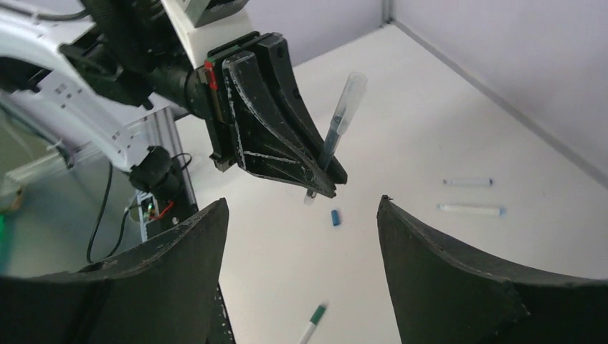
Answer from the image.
the surface at <578, 39>/the surface at <64, 126> farther from lens: The surface at <64, 126>
point-to-point distance the surface at <469, 213>–the surface at <589, 88>: 0.289 m
depth to the surface at <303, 232>: 0.605 m
the surface at <565, 143> distance from viewpoint: 0.601 m
camera-to-surface at <589, 88> distance: 0.524 m
the surface at <469, 213> range from camera: 0.565 m
the surface at <170, 93> depth: 0.266 m
est. distance the surface at <303, 232> to the surface at <565, 143>: 0.543 m
